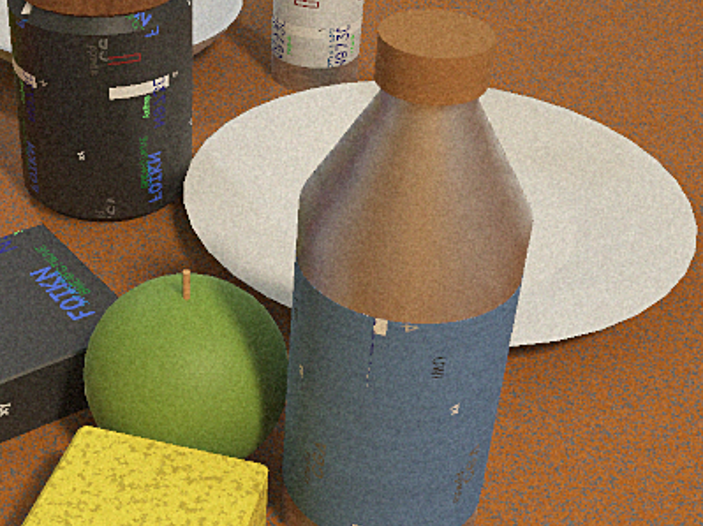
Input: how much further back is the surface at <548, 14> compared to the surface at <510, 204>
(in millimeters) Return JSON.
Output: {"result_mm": 438}
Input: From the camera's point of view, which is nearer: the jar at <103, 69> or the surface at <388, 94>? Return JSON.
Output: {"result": "surface at <388, 94>"}
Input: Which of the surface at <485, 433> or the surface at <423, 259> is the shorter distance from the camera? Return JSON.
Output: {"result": "surface at <423, 259>"}
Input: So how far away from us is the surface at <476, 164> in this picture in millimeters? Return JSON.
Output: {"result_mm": 334}
